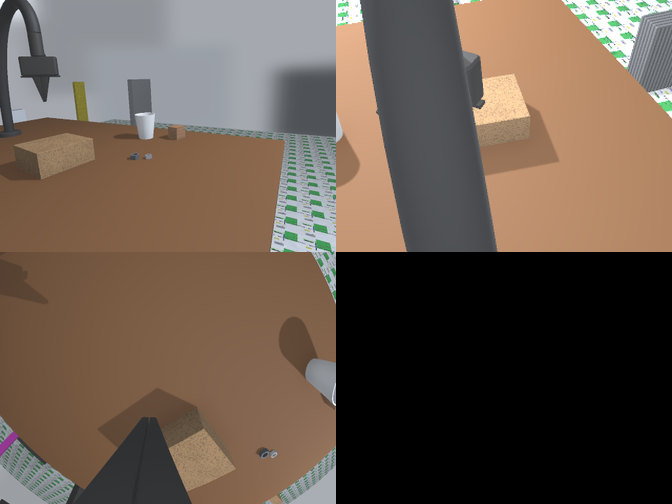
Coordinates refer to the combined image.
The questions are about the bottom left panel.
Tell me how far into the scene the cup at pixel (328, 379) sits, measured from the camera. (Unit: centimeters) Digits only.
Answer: 21.0
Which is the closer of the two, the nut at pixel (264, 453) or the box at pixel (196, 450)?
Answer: box
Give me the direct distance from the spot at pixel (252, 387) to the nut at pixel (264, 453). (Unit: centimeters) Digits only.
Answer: 20.2
